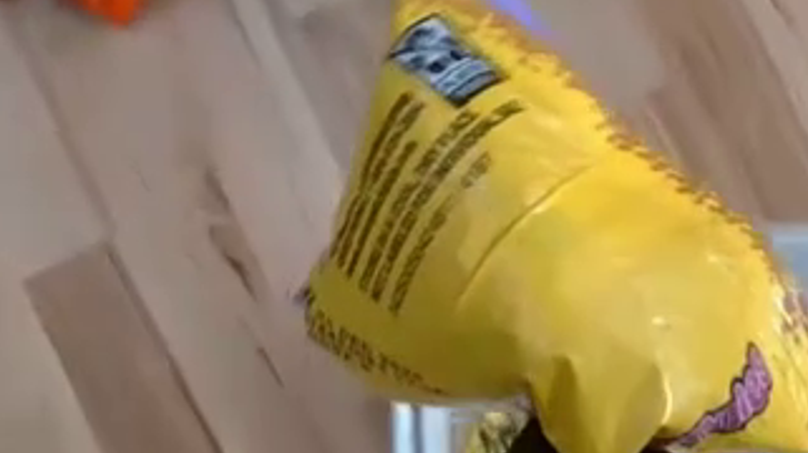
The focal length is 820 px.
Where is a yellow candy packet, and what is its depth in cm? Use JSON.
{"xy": [537, 275], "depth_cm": 8.7}
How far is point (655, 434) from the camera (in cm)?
8.5
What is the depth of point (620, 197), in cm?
9.3
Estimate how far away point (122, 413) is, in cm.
31.4
